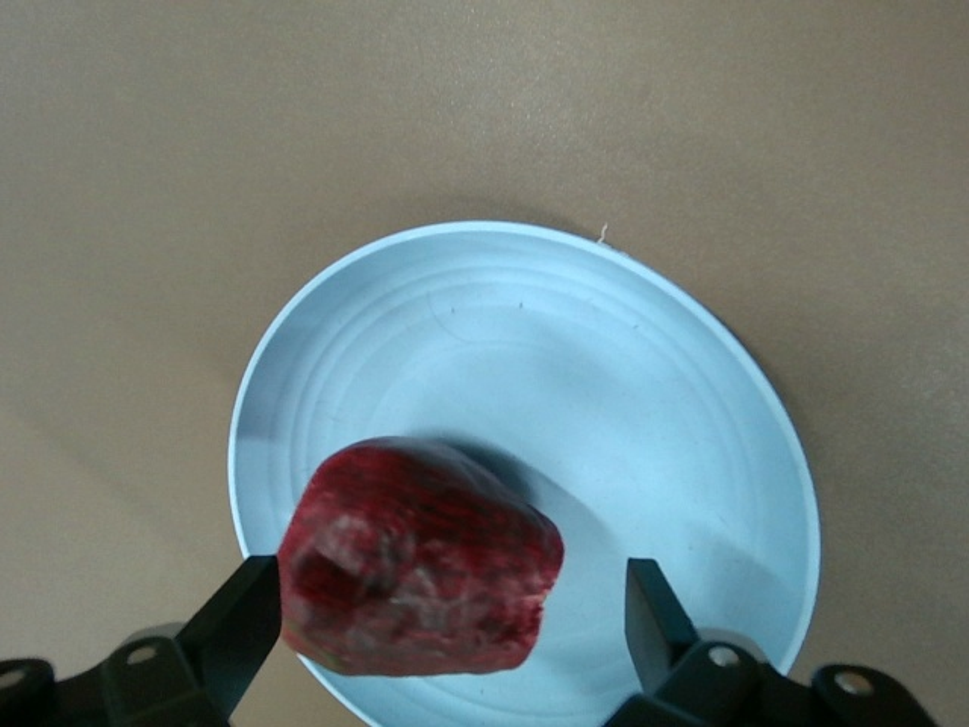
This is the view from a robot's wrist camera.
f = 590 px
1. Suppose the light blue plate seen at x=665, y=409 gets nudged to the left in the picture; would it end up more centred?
yes
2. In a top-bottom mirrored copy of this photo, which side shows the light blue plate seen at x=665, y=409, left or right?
right
